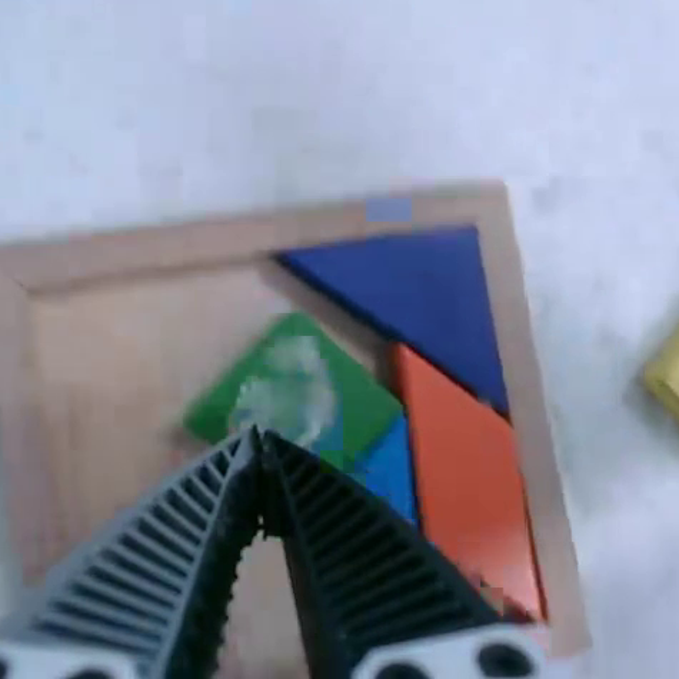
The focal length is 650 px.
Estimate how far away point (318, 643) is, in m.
0.086
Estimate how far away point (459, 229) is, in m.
0.140
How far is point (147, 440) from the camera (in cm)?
13.3
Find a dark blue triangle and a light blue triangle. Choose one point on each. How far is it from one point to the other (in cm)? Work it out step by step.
Dark blue triangle: at (412, 286), depth ≈ 13.7 cm
Light blue triangle: at (383, 472), depth ≈ 13.4 cm
Gap in the image plane ≈ 3.9 cm
Depth gap = 13.7 − 13.4 = 0.3 cm
Straight-line distance = √(gap in the image plane² + depth gap²) = √(3.9² + 0.3²) = 3.9 cm
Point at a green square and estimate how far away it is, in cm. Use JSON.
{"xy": [298, 393], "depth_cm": 13.1}
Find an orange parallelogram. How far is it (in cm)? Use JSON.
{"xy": [462, 465], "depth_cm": 13.7}
